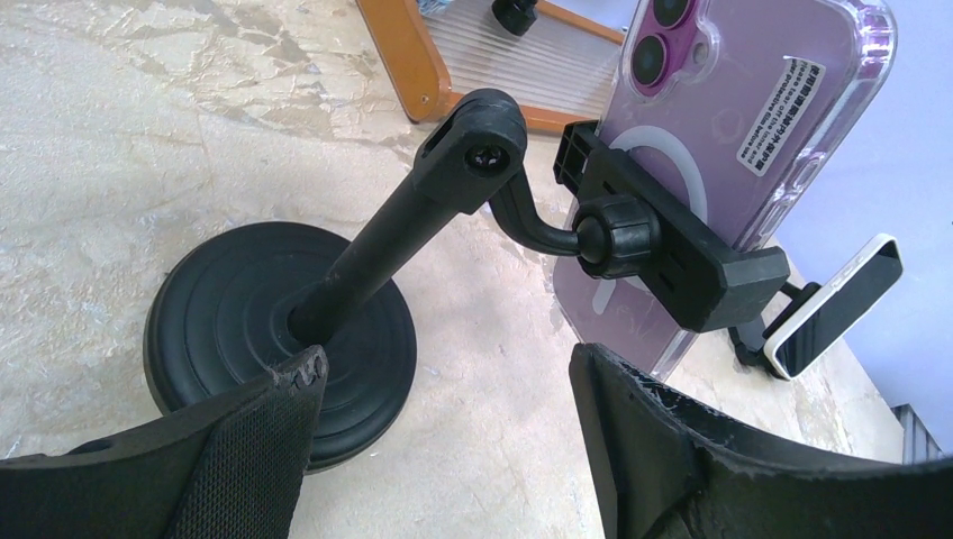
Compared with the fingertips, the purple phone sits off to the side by 7.4cm to the right.
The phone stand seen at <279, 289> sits 9.8cm from the gripper's fingertips.
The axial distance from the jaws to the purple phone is 3.6cm.
